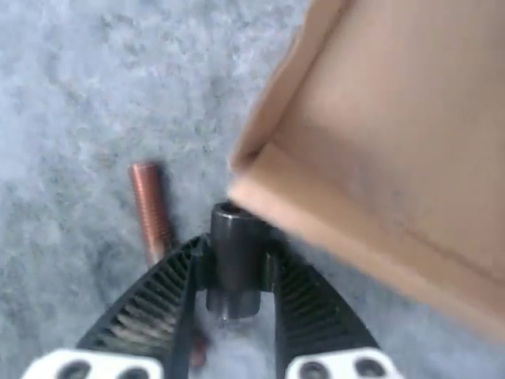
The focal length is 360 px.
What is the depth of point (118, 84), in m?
0.13
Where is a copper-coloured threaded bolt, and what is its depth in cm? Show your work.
Position in the image: (151, 208)
Opposite edges: (139, 215), (168, 209)
Span in the image = √((168 − 139)² + (215 − 209)²) = 30 px
Real span ≈ 1.1 cm
Distance from the camera = focal length × real span / span in the image = 360 × 1.1 / 30 = 13.2 cm
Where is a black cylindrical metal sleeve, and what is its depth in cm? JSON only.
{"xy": [235, 264], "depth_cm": 11.3}
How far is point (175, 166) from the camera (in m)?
0.13
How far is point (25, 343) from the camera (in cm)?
15.9
